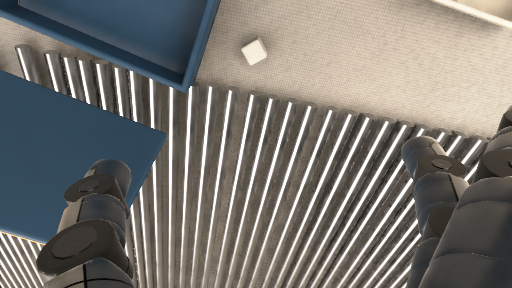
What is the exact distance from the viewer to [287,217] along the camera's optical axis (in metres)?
0.441

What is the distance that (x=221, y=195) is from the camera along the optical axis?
1.385 ft

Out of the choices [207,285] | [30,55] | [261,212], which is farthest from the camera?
[207,285]

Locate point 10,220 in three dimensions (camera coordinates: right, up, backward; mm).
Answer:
(-177, -55, -198)

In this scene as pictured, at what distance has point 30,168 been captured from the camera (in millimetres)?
219

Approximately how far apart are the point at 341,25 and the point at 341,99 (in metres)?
0.085

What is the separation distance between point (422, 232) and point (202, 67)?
0.288 metres

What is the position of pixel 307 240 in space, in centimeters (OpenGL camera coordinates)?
(8.8, -16.5, -46.9)

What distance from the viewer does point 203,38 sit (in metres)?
0.268

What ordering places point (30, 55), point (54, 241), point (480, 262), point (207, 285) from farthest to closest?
point (207, 285) → point (30, 55) → point (54, 241) → point (480, 262)

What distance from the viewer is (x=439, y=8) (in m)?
0.273

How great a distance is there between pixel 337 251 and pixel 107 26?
1.549 ft

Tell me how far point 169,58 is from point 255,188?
0.700 feet

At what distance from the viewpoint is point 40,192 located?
0.700ft

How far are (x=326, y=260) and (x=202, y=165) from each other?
0.293 meters

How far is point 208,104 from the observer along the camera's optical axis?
0.333 metres

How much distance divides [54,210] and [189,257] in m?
0.375

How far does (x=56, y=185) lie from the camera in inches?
8.65

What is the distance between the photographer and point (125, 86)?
1.085ft

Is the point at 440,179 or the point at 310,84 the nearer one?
the point at 440,179

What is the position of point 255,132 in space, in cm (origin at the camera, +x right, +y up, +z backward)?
(-0.1, 1.6, -36.9)

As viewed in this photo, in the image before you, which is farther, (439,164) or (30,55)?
(30,55)

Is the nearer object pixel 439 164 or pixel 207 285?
pixel 439 164
